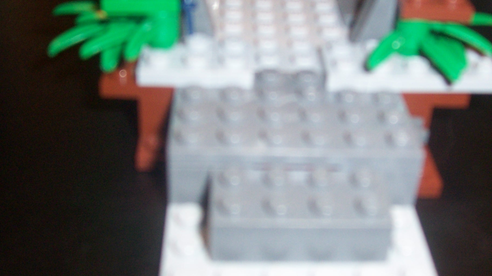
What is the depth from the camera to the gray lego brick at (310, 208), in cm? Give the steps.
Edges: (206, 214), (390, 214)
Physical size across the view ≈ 3.4 cm
Size in pixels = 390 - 206 = 184 px
Focal length ≈ 680 px
Depth = focal length * physical size / size in pixels = 680 * 3.4 / 184 = 12.6 cm
